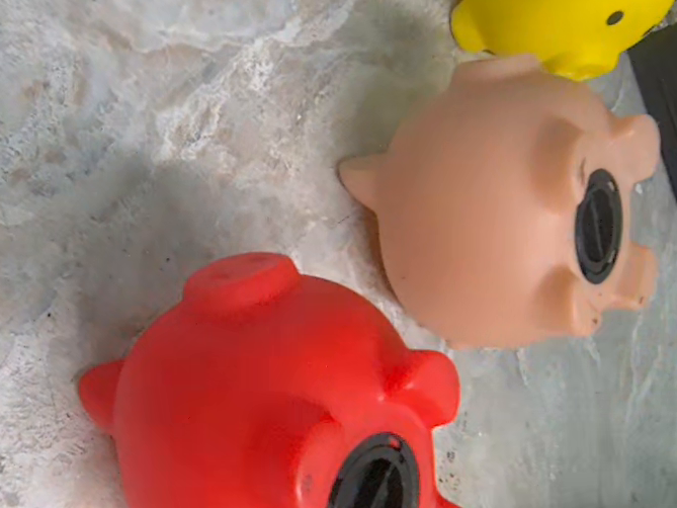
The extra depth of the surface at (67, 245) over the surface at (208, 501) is 0.067 meters.
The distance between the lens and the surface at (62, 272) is 0.242 meters.
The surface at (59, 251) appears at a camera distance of 0.243 meters.
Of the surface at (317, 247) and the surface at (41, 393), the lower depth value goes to the surface at (41, 393).
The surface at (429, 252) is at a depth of 0.319 meters.
